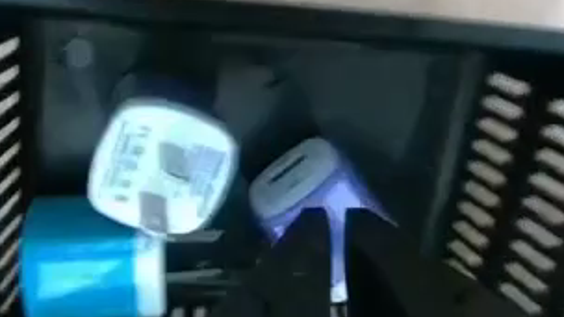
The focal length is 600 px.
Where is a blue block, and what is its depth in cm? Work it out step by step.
Pixel: (93, 282)
Edge pixels: (22, 264), (164, 255)
Apparent size = sqrt((164 - 22)**2 + (264 - 255)**2) = 142 px
Real size ~ 3.4 cm
Depth = focal length * real size / apparent size = 600 * 3.4 / 142 = 14.4 cm
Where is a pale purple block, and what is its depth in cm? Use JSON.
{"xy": [301, 184], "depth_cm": 16.5}
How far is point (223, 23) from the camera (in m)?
0.113
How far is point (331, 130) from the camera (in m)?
0.181
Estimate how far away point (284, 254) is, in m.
0.083
